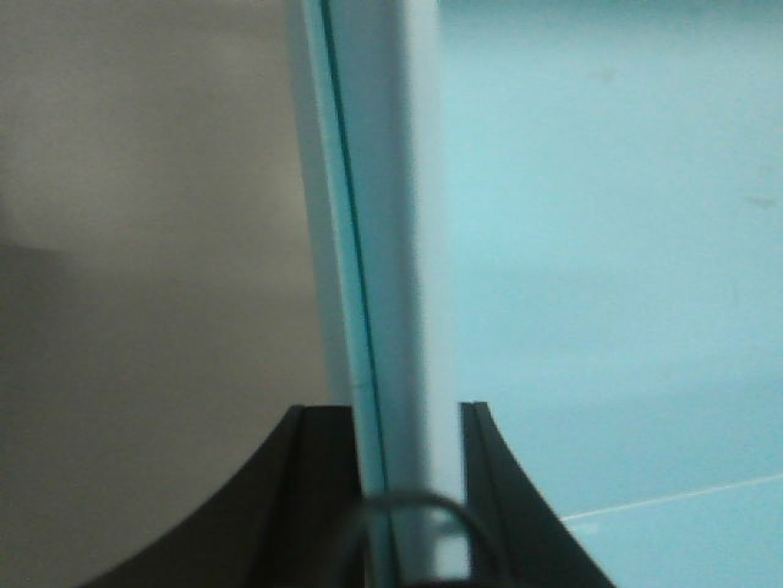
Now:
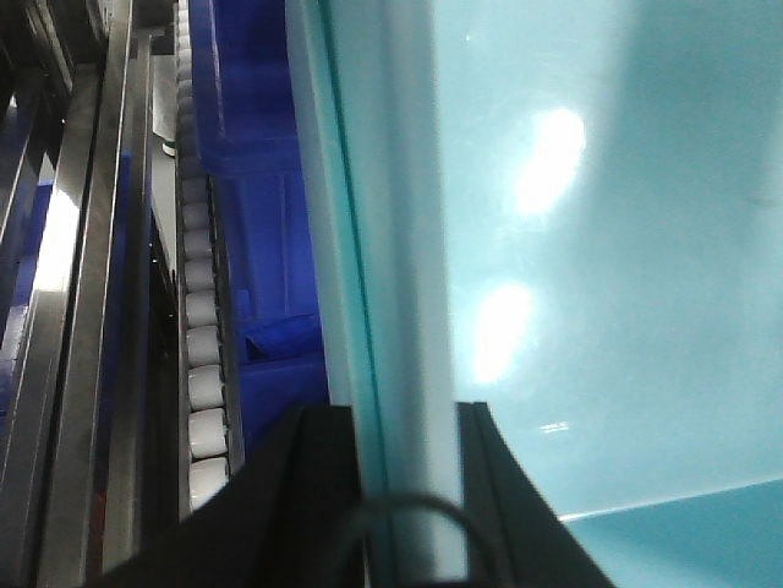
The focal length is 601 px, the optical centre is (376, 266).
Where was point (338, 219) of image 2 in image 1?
[337, 211]
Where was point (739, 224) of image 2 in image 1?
[742, 220]
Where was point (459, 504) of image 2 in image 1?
[461, 502]
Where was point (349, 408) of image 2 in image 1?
on the gripper
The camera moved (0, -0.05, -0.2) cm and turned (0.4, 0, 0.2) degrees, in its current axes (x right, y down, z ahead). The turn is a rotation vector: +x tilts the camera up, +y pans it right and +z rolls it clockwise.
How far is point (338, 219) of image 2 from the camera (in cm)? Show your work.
Match in image 1: (337, 211)
Lens distortion: small
With the camera's turn undone = (337, 211) rotated by (-0.4, 0, -0.2) degrees = (337, 215)
Parallax in y = 215 − 219 = -4 px, too small to triangulate
Depth ≈ 10.1 cm
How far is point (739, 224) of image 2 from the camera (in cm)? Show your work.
Match in image 1: (742, 220)
Lens distortion: small
With the camera's turn undone = (742, 220) rotated by (-0.4, 0, -0.2) degrees = (742, 223)
Parallax in x = 742 − 739 = 3 px, too small to triangulate
Depth ≈ 22.1 cm
